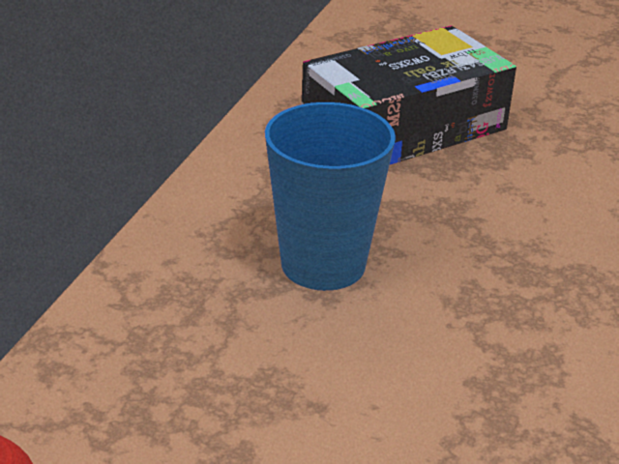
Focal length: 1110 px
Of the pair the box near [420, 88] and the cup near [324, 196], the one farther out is the box.
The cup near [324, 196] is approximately 0.08 m in width.
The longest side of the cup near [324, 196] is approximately 0.13 m.
